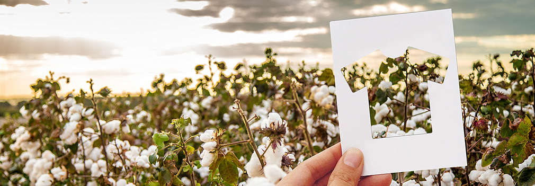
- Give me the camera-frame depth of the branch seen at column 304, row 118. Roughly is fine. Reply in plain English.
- I'd estimate 6 ft.
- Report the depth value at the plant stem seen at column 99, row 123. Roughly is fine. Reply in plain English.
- About 6 ft.
